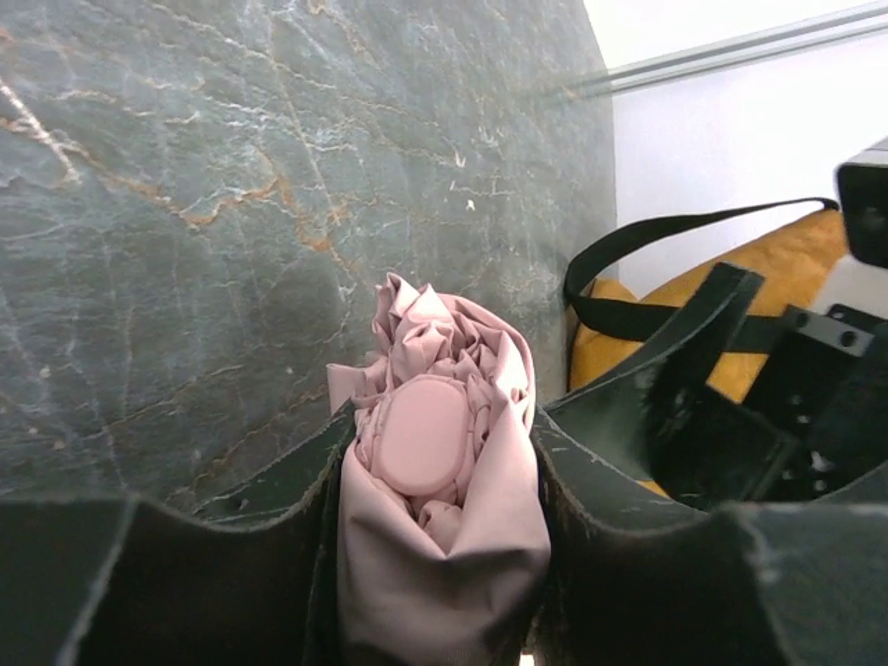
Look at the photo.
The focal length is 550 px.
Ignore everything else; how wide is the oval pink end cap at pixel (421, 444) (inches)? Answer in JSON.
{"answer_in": 0.7}
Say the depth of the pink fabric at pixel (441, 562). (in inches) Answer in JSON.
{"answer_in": 3.2}
